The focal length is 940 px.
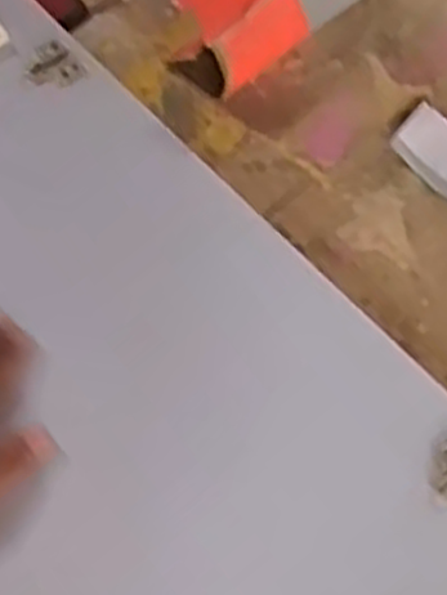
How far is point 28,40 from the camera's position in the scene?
879mm

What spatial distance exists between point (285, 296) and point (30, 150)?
26.6 cm

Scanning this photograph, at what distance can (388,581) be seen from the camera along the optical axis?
0.612 meters

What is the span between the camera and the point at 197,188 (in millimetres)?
812

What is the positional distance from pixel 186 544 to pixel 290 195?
32.9 cm

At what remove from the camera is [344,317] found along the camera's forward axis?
73.0cm

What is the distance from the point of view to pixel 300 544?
2.067 ft

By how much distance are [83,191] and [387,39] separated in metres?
0.340

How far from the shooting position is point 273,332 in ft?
2.422

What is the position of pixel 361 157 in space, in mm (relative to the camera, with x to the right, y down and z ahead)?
(120, -121, 858)

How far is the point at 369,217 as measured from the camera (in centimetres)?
81.9

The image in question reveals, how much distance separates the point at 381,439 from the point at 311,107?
1.112 ft

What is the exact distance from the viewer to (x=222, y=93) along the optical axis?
87.0cm

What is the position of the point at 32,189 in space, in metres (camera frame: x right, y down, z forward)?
(-0.165, -0.092, 0.822)

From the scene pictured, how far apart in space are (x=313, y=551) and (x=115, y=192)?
1.183 feet

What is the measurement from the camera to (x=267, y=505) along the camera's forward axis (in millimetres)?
648

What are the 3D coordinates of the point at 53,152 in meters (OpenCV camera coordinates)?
(-0.149, -0.125, 0.833)

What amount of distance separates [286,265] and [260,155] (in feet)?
0.477
